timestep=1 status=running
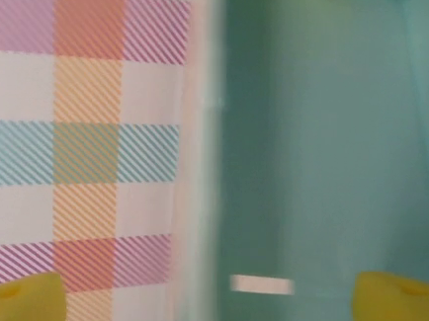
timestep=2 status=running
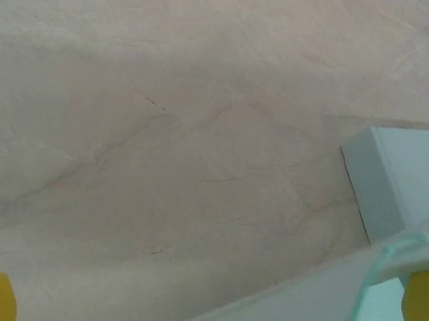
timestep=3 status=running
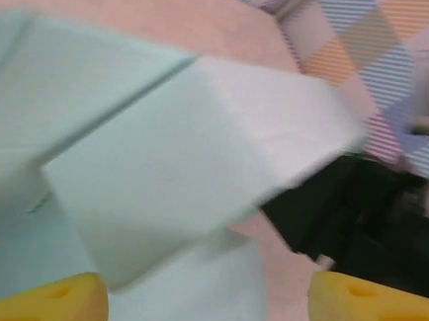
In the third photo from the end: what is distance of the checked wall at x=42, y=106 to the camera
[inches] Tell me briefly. I'd say 19.7 in.
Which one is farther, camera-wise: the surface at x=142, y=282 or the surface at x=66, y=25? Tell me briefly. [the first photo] The farther one is the surface at x=142, y=282.
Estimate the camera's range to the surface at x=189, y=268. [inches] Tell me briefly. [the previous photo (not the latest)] Looks like 10.4 in.
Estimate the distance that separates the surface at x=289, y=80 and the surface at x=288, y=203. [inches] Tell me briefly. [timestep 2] ~5.0 in
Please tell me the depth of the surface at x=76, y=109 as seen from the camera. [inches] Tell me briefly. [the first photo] 20.3 in from the camera.
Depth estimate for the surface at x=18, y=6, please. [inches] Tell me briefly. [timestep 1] The camera is 18.0 in from the surface at x=18, y=6.
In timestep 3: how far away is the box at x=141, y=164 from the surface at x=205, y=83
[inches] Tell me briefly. That's roughly 0.9 in.
